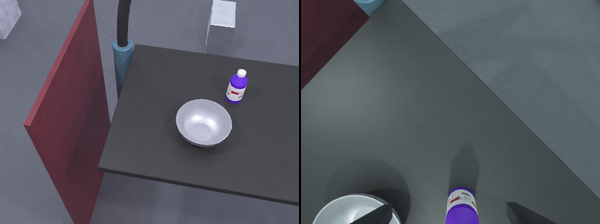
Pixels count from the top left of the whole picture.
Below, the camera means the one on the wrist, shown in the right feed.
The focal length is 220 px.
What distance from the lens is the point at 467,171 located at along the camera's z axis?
51.9cm

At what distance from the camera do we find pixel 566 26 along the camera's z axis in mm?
1407

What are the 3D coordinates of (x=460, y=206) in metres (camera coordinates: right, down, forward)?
(0.018, 0.179, 0.421)

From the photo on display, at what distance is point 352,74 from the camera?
1.693 ft

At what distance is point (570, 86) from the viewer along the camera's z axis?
1.42 meters

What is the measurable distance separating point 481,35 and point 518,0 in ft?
1.03

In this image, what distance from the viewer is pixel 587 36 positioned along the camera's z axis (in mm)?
1406

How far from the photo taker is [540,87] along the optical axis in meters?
1.43

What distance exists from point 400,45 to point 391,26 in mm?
47

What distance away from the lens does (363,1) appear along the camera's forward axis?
1.608 ft

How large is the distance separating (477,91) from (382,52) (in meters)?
0.23

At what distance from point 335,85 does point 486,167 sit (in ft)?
1.30

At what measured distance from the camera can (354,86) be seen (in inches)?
20.36

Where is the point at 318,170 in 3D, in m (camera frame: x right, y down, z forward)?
(-0.310, 0.138, 0.527)

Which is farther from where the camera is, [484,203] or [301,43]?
[301,43]

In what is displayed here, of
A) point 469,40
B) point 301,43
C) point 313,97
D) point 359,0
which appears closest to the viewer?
point 359,0

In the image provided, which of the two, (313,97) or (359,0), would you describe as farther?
(313,97)
